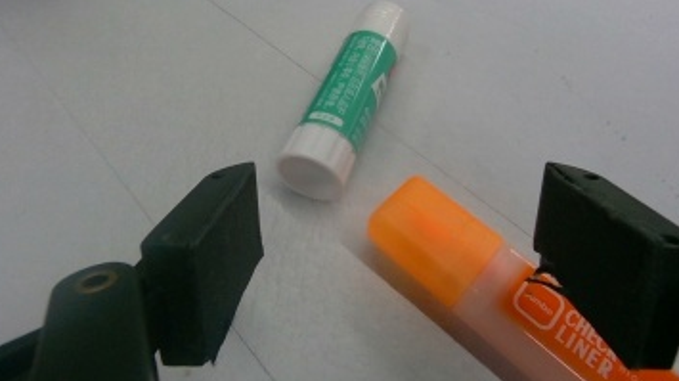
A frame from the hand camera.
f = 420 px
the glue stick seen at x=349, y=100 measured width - 2.3 cm
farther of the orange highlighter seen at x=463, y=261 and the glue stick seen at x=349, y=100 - the glue stick
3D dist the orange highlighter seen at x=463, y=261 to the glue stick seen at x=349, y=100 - 6.9 cm
